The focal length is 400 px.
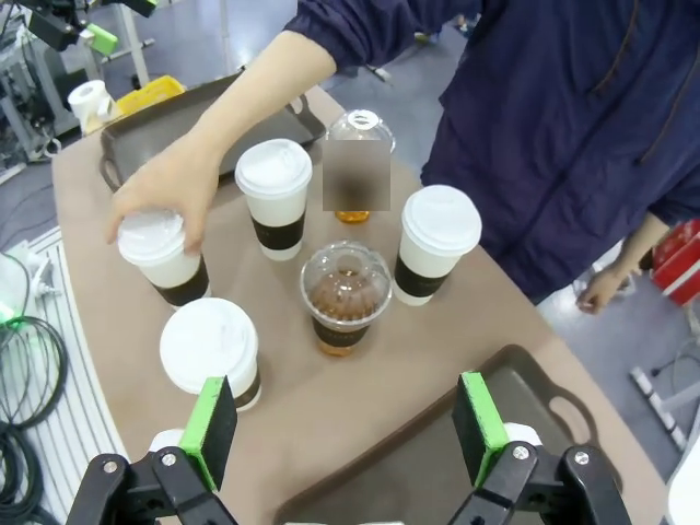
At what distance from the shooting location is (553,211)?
1.750ft

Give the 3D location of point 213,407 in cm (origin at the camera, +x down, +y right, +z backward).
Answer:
(4.1, -4.1, -11.0)

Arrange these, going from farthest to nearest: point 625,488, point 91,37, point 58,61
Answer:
point 58,61 > point 625,488 > point 91,37

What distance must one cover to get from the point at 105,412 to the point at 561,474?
27.15 inches

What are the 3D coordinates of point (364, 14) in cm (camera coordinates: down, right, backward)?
(-27.6, 1.5, -36.2)

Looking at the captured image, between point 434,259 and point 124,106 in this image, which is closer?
point 434,259

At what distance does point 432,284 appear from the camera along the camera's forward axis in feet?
1.612

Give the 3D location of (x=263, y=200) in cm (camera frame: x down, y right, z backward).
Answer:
(-8.1, -9.9, -43.6)

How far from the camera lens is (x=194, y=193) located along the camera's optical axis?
0.368 metres

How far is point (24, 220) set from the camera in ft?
5.059

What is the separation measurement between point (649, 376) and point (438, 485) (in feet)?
5.874

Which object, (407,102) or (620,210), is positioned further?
(407,102)

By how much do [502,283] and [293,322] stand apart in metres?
0.320

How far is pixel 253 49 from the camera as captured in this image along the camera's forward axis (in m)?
2.465

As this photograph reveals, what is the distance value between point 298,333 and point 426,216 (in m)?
0.227

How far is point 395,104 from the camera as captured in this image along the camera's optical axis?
2225mm

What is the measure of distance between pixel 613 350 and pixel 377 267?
177.1 centimetres

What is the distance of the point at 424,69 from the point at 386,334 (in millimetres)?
2522

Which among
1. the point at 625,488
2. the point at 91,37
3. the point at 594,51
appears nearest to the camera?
the point at 91,37

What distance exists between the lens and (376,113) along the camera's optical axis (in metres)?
2.162

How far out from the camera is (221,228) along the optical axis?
58.8 cm

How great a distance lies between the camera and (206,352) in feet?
1.048

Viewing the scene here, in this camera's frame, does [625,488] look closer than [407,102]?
Yes
